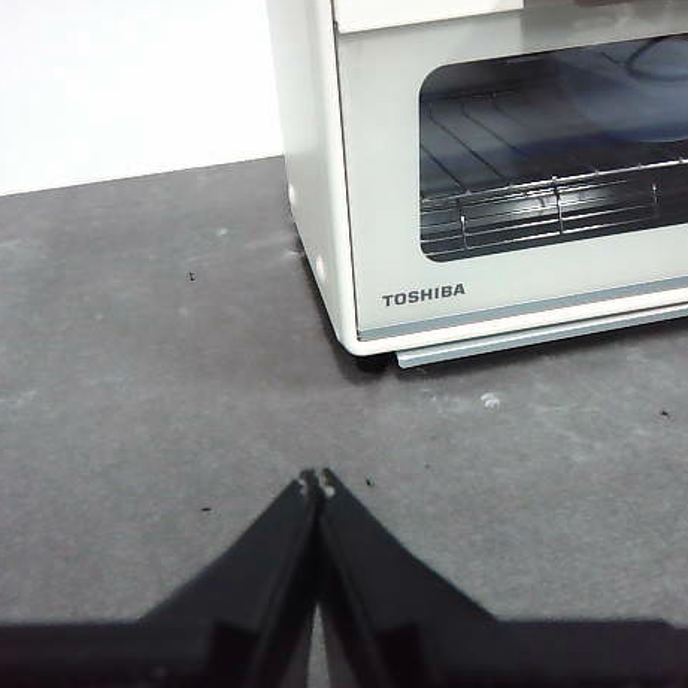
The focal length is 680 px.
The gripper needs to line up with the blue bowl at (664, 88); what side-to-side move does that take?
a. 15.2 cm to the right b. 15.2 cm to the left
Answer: a.
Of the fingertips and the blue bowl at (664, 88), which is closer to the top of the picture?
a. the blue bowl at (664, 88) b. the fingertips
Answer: a.
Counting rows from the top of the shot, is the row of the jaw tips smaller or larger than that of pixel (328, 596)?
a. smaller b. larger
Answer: a.
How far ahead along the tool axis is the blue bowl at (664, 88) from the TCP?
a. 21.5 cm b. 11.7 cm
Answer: a.
